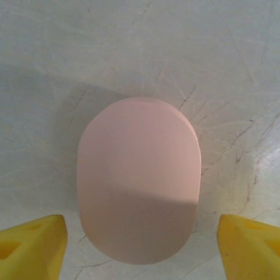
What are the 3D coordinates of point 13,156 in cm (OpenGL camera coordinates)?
(-5.8, -0.7, -10.4)

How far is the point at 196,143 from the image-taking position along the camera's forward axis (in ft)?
0.224

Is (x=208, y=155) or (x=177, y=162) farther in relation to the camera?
(x=208, y=155)

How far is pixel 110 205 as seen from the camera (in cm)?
7.4

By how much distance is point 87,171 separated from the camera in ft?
0.236

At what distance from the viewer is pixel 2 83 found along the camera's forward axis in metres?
0.095

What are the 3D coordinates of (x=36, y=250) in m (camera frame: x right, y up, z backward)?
(-0.031, -0.034, -0.068)

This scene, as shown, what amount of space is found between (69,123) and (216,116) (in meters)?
0.060

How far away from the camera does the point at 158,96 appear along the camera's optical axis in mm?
90

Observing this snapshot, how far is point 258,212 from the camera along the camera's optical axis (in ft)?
0.326

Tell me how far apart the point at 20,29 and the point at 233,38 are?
0.265 ft

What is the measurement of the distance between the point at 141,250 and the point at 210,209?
3.9 centimetres

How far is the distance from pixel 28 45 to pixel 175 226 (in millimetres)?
88

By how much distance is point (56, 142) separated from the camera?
100 mm

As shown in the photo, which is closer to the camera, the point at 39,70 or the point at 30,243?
the point at 30,243

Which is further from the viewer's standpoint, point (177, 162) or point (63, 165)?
point (63, 165)

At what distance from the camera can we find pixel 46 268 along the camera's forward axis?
0.245 feet

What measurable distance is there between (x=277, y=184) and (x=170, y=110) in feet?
0.206

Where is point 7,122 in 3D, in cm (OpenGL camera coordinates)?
(-5.8, 0.8, -10.0)

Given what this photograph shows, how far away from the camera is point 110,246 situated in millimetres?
79

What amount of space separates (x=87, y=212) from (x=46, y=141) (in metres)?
0.041
